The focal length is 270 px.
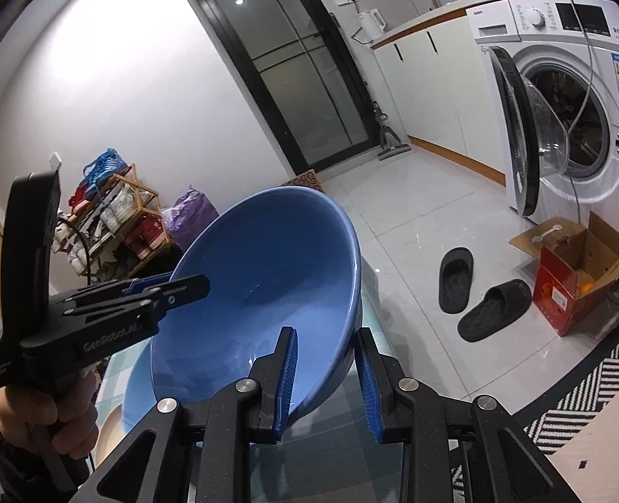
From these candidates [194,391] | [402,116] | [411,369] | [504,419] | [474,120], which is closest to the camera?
[504,419]

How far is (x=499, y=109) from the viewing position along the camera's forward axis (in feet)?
2.126

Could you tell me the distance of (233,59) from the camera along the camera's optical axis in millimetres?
1440

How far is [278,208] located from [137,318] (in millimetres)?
123

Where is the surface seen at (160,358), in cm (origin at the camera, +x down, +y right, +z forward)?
(7.6, -11.1, 16.0)

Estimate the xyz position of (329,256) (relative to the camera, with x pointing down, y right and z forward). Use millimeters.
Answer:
(4, 14, 180)

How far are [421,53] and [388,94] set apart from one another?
2.218ft

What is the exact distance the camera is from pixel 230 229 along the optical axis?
0.213m

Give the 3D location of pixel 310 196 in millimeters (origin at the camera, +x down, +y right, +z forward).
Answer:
(-35, 1, 167)

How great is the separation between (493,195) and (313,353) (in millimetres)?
1252

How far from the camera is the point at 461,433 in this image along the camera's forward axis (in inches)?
2.25

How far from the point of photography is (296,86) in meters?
1.633

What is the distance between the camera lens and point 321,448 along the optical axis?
0.197 meters

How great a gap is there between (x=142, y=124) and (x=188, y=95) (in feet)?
0.937

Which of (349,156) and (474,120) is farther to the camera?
(349,156)

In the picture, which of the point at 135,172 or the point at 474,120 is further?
the point at 135,172

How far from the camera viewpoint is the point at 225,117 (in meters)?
1.126

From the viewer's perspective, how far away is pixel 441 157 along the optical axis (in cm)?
150.4

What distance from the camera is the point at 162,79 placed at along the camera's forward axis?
37.33 inches

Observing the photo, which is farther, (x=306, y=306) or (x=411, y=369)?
(x=411, y=369)

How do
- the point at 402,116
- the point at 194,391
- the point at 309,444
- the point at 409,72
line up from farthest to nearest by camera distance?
the point at 402,116
the point at 409,72
the point at 309,444
the point at 194,391

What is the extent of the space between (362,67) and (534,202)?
1.687 m
